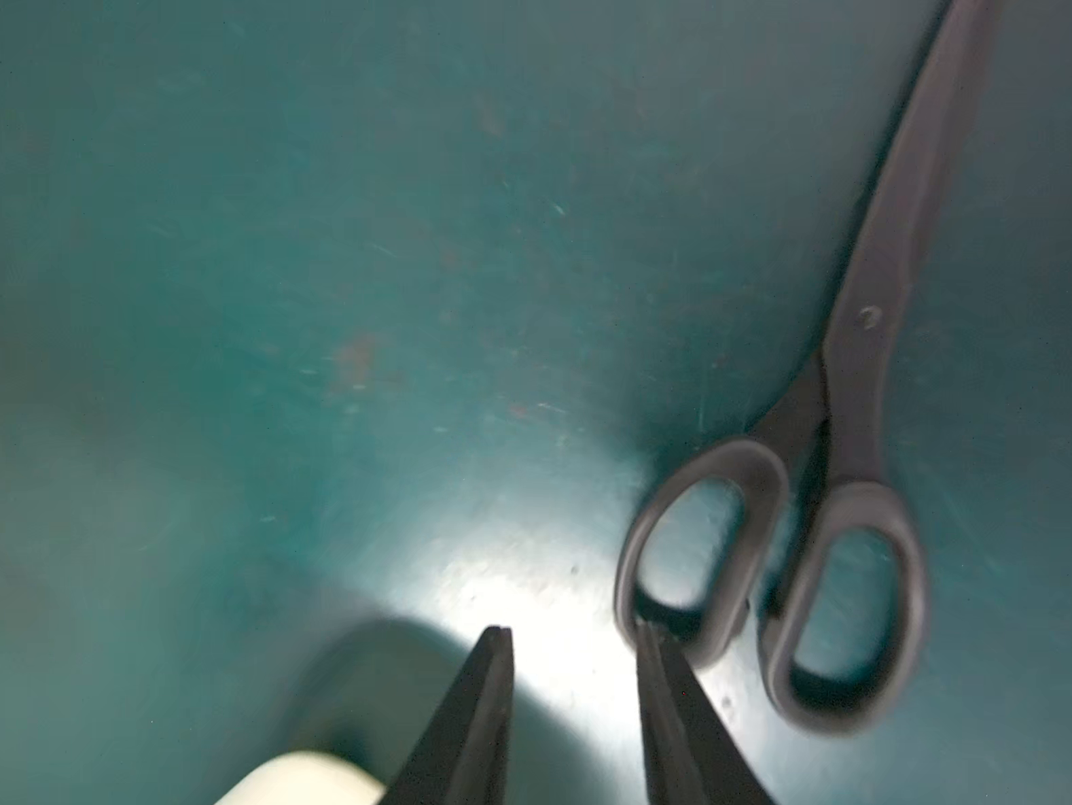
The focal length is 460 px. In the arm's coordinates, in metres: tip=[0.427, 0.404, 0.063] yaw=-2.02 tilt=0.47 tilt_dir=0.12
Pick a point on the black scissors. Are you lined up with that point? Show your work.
Black scissors: pixel (866, 332)
Spot straight below the gripper: (608, 568)
Offset right in the picture ≈ 0.065 m
Offset up in the picture ≈ 0.066 m
Picture right, in the arm's axes = (cos(yaw), sin(yaw)) = (cos(-2.02), sin(-2.02)) = (-0.434, -0.901)
Picture up, in the arm's axes = (-sin(yaw), cos(yaw)) = (0.901, -0.434)
Move = offset right × picture right + offset up × picture up = 0.065 × (-0.434, -0.901) + 0.066 × (0.901, -0.434) = (0.031, -0.087) m
New position = tip + move = (0.427, 0.404) + (0.031, -0.087) = (0.458, 0.317) m
Length of the move = √(0.031² + (-0.087)²) = 0.092 m
Lined up (within 0.02 m)? 0.092 ≥ 0.02, so no
